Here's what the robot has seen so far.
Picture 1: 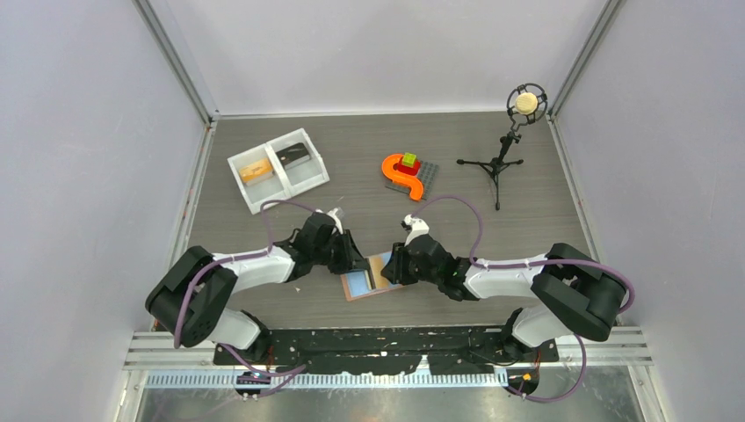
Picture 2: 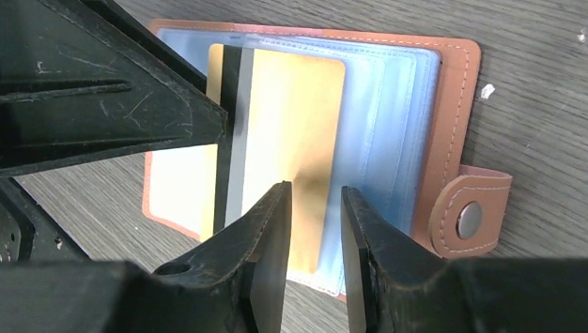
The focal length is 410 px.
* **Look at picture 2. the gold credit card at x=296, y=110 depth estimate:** 15.9 cm
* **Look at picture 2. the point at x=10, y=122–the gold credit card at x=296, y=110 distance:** 9.6 cm
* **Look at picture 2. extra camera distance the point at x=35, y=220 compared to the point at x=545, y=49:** 20.2 cm
